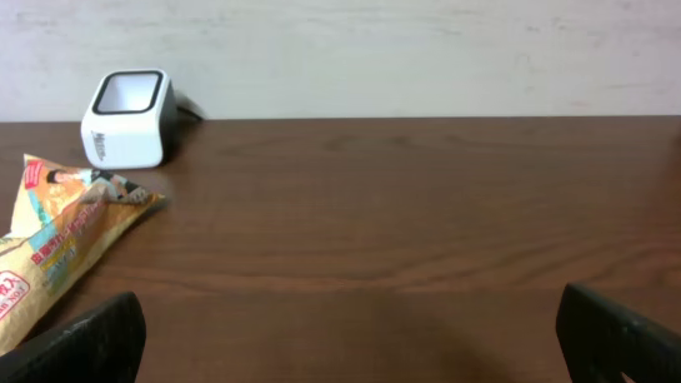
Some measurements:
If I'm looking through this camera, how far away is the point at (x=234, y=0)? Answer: About 52.7 centimetres from the camera.
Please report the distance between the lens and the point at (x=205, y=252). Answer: The camera is 36.2 centimetres from the point at (x=205, y=252).
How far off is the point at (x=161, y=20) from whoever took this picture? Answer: That's 53.8 centimetres.
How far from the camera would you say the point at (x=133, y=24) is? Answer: 54.1 centimetres or so.
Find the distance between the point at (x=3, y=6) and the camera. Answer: The depth is 52.7 centimetres.
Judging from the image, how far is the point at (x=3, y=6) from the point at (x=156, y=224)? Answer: 40.5 centimetres or so.
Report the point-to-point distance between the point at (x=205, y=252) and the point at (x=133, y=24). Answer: Roughly 36.9 centimetres in a straight line.
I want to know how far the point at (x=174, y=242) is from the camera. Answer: That's 37.4 centimetres.
